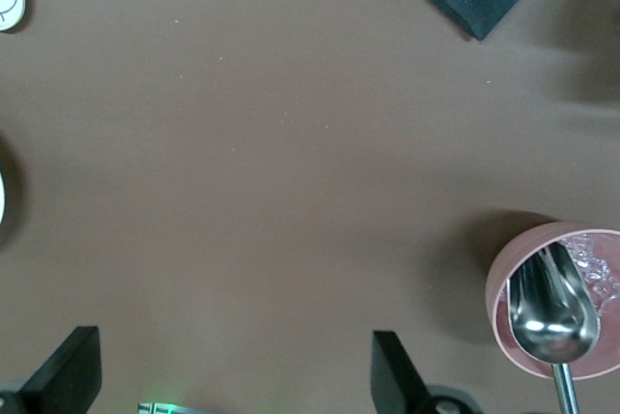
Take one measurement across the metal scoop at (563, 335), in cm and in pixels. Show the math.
True size ≈ 8.7 cm
Edges: (529, 353), (597, 319)
Size in pixels = √((597 − 529)² + (353 − 319)²) = 76 px
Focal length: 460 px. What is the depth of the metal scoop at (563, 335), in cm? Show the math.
Distance = focal length × true size / size in pixels = 460 × 8.7 / 76 = 52.7 cm
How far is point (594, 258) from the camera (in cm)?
57.5
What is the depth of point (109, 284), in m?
0.639
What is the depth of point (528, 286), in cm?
56.0
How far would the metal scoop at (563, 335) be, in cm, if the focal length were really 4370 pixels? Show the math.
Distance = focal length × true size / size in pixels = 4370 × 8.7 / 76 = 500.2 cm
